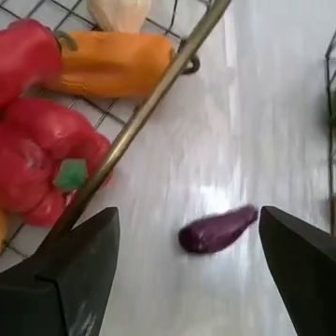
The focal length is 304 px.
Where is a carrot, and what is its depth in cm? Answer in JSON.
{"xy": [111, 64], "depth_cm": 20.5}
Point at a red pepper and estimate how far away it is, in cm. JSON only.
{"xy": [36, 159], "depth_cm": 16.4}
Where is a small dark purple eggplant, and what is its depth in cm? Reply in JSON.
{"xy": [217, 231], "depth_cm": 19.5}
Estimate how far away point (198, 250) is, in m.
0.196
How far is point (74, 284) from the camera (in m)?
0.066
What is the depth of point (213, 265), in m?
0.204
